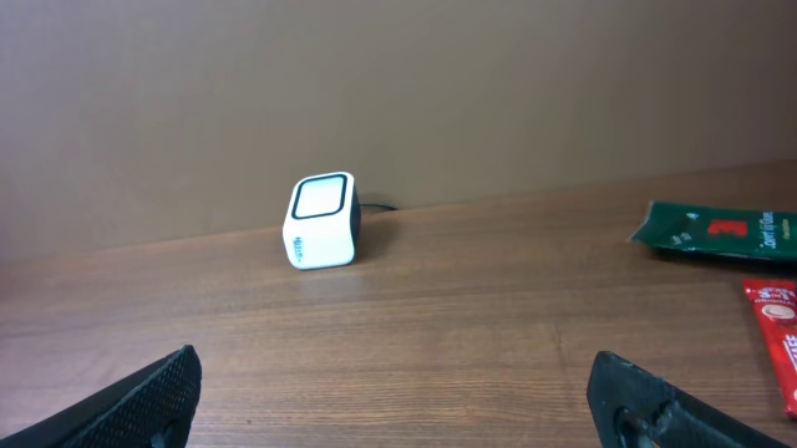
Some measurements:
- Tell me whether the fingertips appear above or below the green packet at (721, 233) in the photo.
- Below.
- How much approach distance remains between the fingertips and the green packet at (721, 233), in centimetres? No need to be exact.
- 29 cm.
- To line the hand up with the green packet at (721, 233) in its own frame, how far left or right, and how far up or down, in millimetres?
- Right by 325 mm, down by 105 mm.
